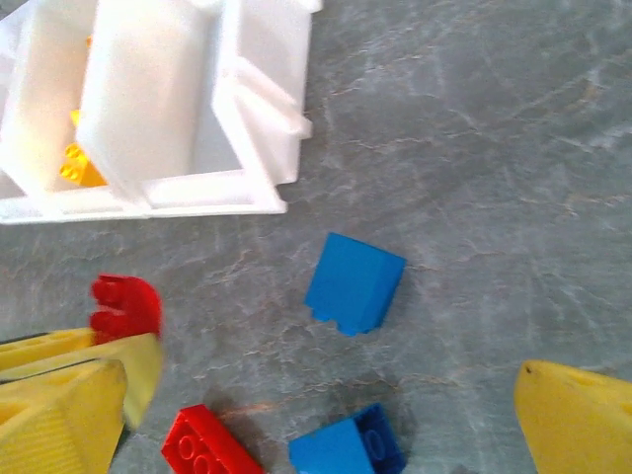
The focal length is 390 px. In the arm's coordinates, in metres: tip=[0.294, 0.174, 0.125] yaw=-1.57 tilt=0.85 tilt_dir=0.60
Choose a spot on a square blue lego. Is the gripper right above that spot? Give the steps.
Square blue lego: at (356, 278)
Where the gripper would land: (444, 348)
Gap right in the image ≈ -0.029 m
Gap up in the image ≈ 0.033 m
Image right, in the arm's axes = (cos(yaw), sin(yaw)) = (cos(-1.57), sin(-1.57)) = (0.001, -1.000)
Image up, in the arm's axes = (-sin(yaw), cos(yaw)) = (1.000, 0.001)
Move = gap right * image right + gap up * image up = -0.029 * (0.001, -1.000) + 0.033 * (1.000, 0.001) = (0.033, 0.029) m
New position = tip + move = (0.294, 0.174) + (0.033, 0.029) = (0.327, 0.203) m
Length of the move = sqrt(0.033^2 + 0.029^2) = 0.044 m
Lined up (within 0.02 m)? 0.044 >= 0.02, so no
